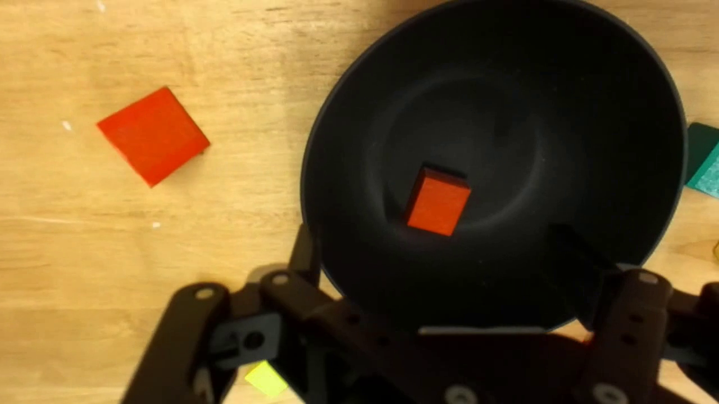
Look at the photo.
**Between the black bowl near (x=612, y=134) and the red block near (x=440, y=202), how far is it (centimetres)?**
9.4 cm.

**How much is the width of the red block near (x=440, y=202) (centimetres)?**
3.2 cm.

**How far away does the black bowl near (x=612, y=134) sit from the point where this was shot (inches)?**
8.3 in.

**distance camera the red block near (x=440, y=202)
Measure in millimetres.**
238 mm.

